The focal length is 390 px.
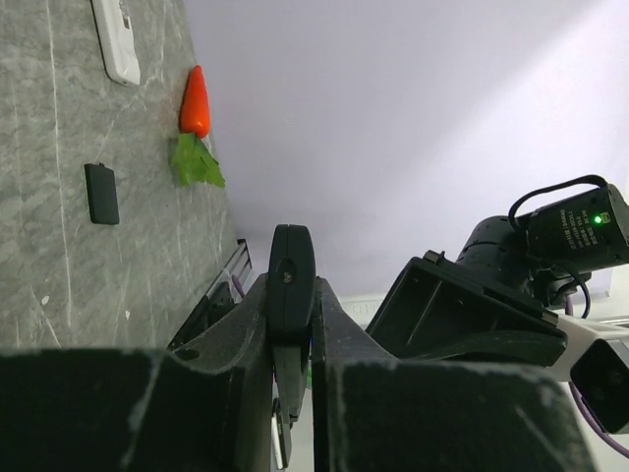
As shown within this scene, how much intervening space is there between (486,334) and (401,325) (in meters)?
0.049

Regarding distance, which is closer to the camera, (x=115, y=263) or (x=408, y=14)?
(x=115, y=263)

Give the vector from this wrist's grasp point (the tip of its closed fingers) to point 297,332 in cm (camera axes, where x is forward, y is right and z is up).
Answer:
(-4.8, 0.2, -0.7)

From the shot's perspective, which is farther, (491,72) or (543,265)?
(491,72)

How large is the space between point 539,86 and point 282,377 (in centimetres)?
82.2

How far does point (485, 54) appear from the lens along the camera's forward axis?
0.714 meters

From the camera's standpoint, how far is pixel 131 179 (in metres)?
0.435

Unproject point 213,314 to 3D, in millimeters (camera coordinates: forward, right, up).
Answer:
(590, -153, -116)

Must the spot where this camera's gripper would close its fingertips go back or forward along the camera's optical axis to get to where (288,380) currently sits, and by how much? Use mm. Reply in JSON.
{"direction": "back", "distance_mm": 28}

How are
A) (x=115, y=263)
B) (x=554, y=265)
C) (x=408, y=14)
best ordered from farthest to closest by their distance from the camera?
(x=408, y=14), (x=115, y=263), (x=554, y=265)

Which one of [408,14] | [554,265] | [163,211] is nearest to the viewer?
[554,265]

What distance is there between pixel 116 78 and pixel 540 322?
457mm

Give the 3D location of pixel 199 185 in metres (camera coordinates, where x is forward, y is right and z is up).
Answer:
(0.639, -0.190, 0.088)

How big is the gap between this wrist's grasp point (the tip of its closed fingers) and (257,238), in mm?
713

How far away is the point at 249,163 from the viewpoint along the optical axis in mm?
796

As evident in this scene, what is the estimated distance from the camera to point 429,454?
0.030m

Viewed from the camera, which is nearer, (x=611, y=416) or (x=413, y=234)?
(x=611, y=416)

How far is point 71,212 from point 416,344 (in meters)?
0.303

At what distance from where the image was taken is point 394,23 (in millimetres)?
705

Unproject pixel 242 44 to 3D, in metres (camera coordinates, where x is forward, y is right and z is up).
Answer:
(0.726, -0.135, 0.368)

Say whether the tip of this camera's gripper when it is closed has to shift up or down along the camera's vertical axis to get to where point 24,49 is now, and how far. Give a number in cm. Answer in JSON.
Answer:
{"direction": "up", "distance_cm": 16.8}

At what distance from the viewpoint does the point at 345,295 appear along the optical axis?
88.9 cm

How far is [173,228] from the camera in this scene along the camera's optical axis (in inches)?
20.69

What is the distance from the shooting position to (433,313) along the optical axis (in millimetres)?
240

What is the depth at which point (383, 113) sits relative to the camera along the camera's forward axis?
0.755 meters

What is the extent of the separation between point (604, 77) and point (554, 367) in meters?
0.727

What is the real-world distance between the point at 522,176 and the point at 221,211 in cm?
61.4
